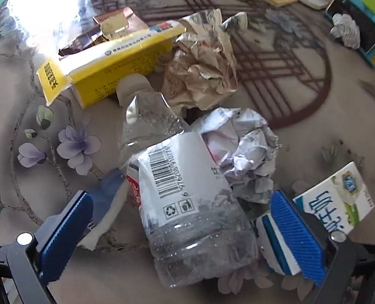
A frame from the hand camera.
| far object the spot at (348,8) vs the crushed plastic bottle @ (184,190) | spot at (348,8) |
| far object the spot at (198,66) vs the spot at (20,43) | spot at (20,43) |
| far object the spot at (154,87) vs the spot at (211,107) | spot at (154,87) |
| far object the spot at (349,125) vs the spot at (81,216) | spot at (349,125) |
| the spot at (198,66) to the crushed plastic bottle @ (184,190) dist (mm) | 106 |
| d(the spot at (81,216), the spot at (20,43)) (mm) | 319 |
